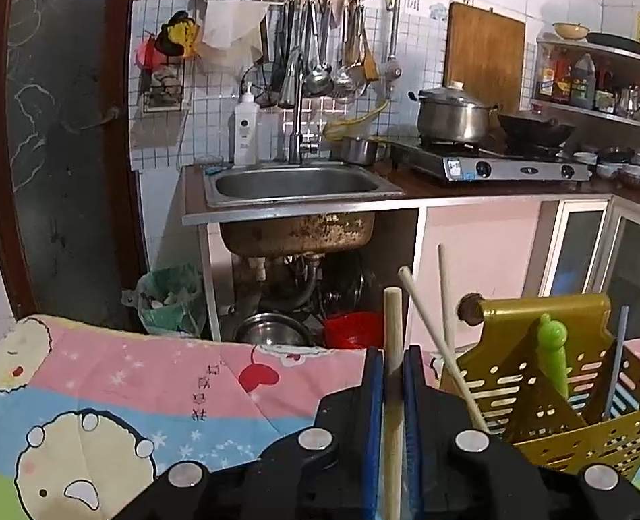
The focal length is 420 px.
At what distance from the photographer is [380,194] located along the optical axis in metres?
1.073

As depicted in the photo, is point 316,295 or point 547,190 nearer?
point 547,190

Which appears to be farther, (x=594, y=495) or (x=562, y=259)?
(x=562, y=259)

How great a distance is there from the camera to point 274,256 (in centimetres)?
111.3

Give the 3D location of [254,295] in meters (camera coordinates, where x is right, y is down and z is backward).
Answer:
(-0.242, 0.130, -1.520)

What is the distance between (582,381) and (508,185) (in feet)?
3.609

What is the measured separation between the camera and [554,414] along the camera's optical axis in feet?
0.756

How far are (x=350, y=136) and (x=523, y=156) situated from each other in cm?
63.9

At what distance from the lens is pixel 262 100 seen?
4.429 ft

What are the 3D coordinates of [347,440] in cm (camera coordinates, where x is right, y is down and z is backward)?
(0.5, 3.7, -8.0)

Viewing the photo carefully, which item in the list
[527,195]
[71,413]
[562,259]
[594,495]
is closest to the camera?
[594,495]

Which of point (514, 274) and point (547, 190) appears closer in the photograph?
point (547, 190)

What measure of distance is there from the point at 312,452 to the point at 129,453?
310mm

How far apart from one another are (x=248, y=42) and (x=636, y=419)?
133.3 cm

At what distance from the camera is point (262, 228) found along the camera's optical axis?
1.061m

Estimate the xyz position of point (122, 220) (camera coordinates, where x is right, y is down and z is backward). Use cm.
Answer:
(-73.2, -14.1, -140.8)

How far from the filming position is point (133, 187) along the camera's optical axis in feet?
4.505

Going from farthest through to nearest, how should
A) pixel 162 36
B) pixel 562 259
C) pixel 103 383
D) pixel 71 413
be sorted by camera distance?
pixel 562 259
pixel 162 36
pixel 103 383
pixel 71 413

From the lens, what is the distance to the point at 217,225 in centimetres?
105.3

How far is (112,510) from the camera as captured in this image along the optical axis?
250 mm

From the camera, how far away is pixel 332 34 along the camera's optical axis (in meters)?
1.324

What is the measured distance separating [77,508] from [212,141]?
1312mm

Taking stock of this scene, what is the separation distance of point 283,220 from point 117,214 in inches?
29.15
